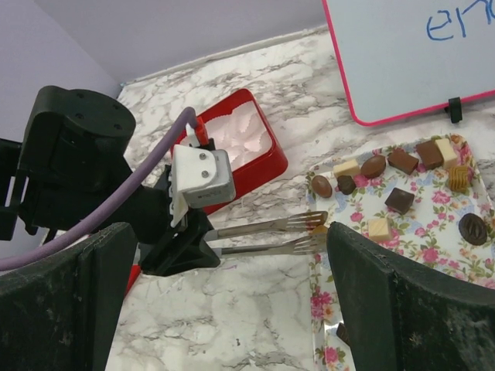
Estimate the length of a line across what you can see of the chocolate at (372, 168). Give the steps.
Real size ≈ 3.6 cm
Edge pixels: (365, 176), (384, 156)
Size in the image = √((384 − 365)² + (176 − 156)²) = 28 px
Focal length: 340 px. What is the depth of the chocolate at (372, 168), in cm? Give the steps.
Distance from the camera = focal length × real size ÷ size in the image = 340 × 3.6 ÷ 28 = 43.7 cm
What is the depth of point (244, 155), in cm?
58.2
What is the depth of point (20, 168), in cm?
24.0
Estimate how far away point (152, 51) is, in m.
0.924
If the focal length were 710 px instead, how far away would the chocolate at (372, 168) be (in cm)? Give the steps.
Distance from the camera = focal length × real size ÷ size in the image = 710 × 3.6 ÷ 28 = 91.3 cm
